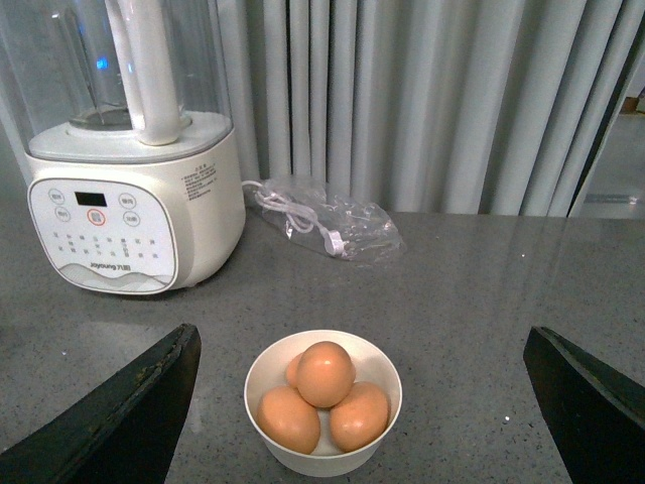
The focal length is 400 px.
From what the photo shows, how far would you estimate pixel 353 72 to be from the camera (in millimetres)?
563

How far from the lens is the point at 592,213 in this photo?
69.4 cm

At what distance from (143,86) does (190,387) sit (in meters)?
0.337

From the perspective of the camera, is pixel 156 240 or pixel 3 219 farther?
pixel 3 219

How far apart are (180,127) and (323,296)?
239mm

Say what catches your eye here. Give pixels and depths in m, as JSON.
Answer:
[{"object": "white bowl", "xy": [318, 463], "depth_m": 0.263}]

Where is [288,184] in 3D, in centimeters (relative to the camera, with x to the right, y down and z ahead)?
(-5.4, -9.9, 63.0)

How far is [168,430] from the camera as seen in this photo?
0.085 m

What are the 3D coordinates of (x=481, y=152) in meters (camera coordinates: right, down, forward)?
(0.248, -0.148, 0.628)

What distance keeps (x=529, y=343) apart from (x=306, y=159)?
0.572m

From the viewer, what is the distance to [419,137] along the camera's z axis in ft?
2.017

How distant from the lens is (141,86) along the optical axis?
13.89 inches

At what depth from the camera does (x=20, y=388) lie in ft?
1.161

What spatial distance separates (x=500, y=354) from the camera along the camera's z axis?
1.302 feet

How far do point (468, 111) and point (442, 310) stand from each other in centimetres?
33.0

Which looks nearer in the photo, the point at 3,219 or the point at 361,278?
the point at 361,278

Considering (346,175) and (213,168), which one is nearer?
(213,168)

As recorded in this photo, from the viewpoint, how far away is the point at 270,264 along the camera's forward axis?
52.9 centimetres
